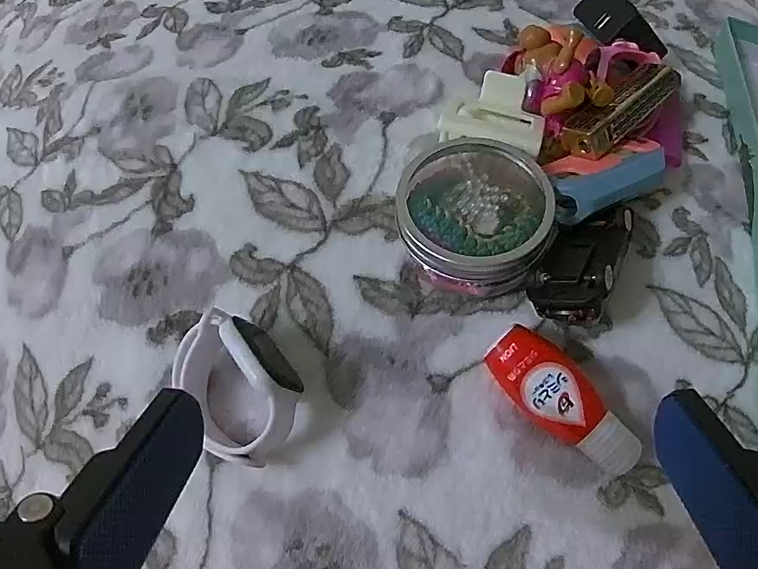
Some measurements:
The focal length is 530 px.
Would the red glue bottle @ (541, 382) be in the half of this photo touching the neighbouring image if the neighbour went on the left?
no
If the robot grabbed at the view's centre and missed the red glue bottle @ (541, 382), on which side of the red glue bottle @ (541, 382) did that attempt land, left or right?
left
